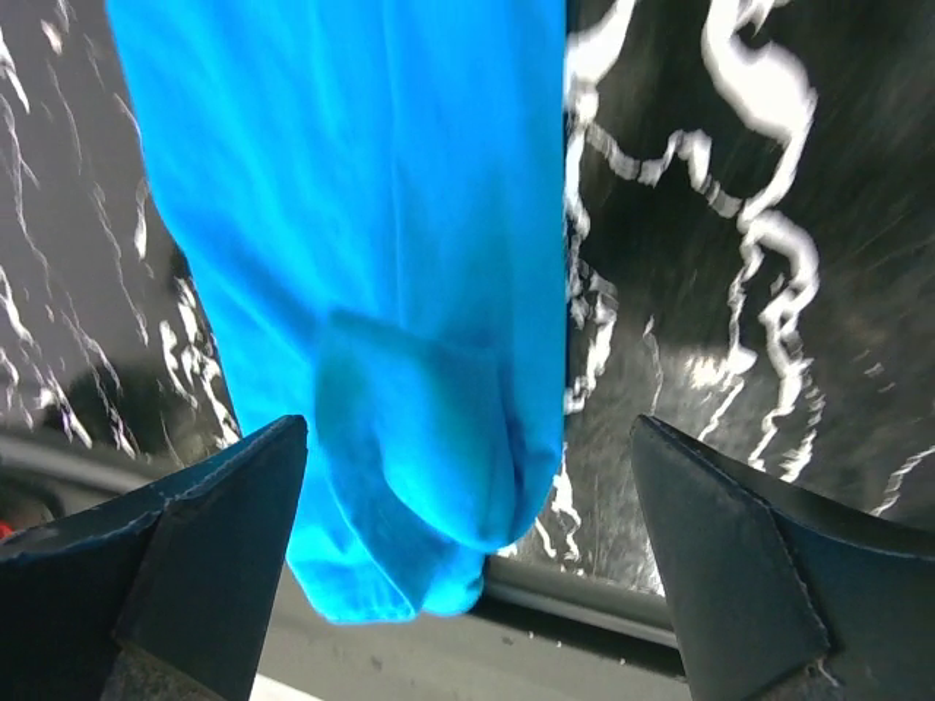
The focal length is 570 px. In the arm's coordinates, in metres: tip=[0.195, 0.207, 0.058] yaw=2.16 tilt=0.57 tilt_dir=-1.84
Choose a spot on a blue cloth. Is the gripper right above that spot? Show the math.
Blue cloth: pixel (352, 156)
Going straight down, the gripper lands at: (503, 384)
Error right in the picture ≈ -0.052 m
Error up in the picture ≈ 0.063 m
Picture right, in the arm's axes = (cos(yaw), sin(yaw)) = (cos(2.16), sin(2.16)) = (-0.556, 0.831)
Picture up, in the arm's axes = (-sin(yaw), cos(yaw)) = (-0.831, -0.556)
Move = error right × picture right + error up × picture up = -0.052 × (-0.556, 0.831) + 0.063 × (-0.831, -0.556) = (-0.023, -0.078) m
Target = tip + move = (0.195, 0.207) + (-0.023, -0.078) = (0.172, 0.129) m
Length of the move = √((-0.023)² + (-0.078)²) = 0.081 m
Lined up (within 0.02 m)? 0.081 ≥ 0.02, so no
